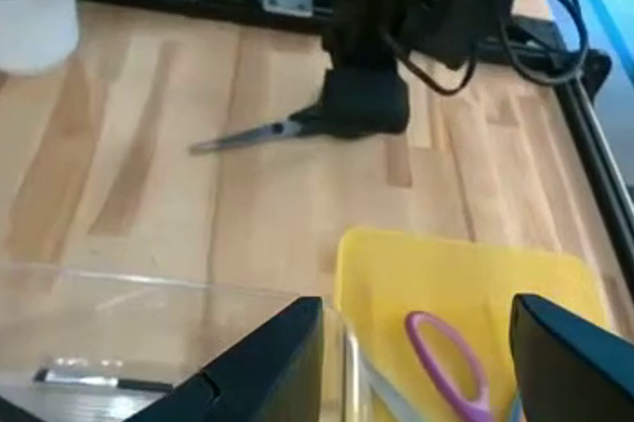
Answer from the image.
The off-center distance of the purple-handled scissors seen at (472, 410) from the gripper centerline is 5.5 cm right.
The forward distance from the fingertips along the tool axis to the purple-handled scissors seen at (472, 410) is 23.6 cm.
